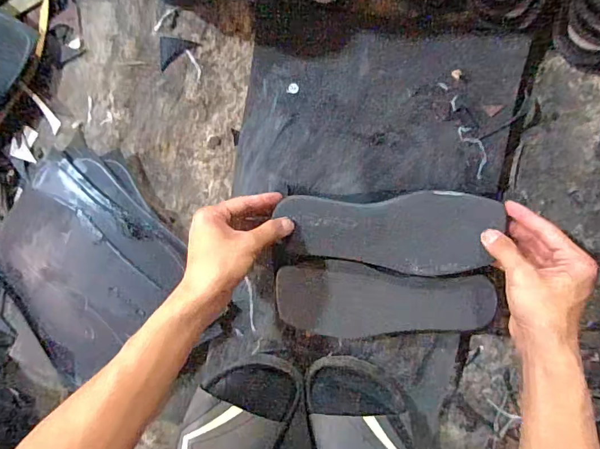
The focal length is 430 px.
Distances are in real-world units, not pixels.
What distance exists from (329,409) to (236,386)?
4.38 inches

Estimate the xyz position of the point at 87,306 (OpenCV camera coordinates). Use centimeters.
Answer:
(-24.4, 9.5, 47.8)

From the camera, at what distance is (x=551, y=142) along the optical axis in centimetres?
48.5

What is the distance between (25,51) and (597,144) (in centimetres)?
68.3

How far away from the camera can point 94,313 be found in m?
0.48

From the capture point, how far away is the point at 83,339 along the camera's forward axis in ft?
1.56

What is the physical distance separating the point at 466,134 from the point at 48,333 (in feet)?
1.73

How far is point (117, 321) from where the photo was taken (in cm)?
47.1

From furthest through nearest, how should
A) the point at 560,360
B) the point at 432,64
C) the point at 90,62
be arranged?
1. the point at 90,62
2. the point at 432,64
3. the point at 560,360

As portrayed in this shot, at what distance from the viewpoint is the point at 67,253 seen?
1.590 ft

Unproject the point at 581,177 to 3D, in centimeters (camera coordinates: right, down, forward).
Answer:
(31.1, -5.2, 48.2)

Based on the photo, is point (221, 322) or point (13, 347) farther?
point (13, 347)

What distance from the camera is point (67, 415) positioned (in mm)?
320

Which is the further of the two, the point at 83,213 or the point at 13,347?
the point at 13,347

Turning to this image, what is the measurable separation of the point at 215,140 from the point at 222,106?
0.131 ft

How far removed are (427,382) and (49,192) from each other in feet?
1.61

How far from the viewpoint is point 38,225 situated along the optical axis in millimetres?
494

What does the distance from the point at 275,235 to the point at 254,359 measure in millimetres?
165

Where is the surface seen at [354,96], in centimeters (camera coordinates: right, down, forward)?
(6.0, -14.3, 48.0)

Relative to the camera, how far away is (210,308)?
380 millimetres

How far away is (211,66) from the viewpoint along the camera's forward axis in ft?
1.60

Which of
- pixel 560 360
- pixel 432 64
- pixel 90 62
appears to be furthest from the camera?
pixel 90 62
